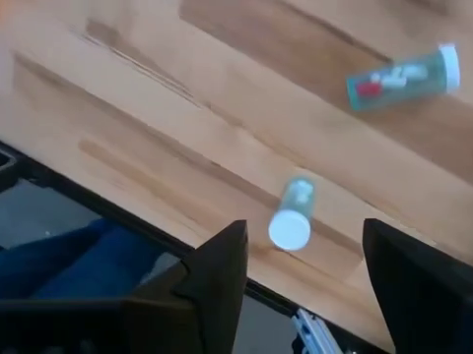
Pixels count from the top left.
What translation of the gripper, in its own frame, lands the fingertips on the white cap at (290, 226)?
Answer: Left 4 millimetres, then down 44 millimetres, then forward 82 millimetres
